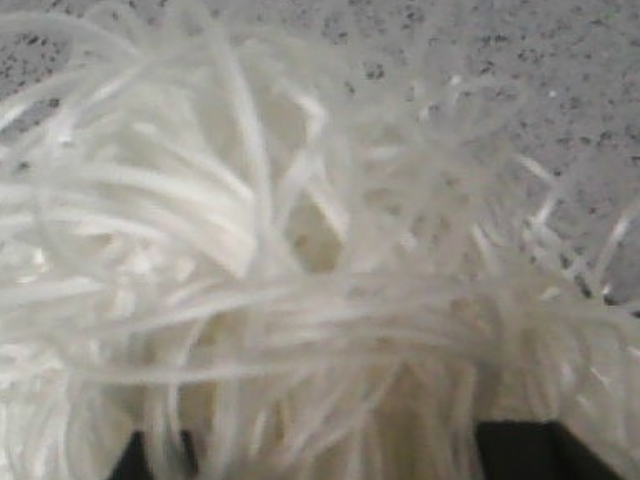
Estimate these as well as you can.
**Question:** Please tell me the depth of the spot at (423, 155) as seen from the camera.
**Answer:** 12.4 centimetres

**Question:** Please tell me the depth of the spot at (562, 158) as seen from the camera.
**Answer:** 24.5 centimetres

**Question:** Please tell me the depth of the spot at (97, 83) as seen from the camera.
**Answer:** 12.2 centimetres

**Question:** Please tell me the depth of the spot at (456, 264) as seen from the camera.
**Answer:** 11.7 centimetres

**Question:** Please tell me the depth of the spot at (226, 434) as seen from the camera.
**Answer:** 9.6 centimetres

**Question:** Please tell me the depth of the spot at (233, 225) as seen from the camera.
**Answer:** 11.0 centimetres

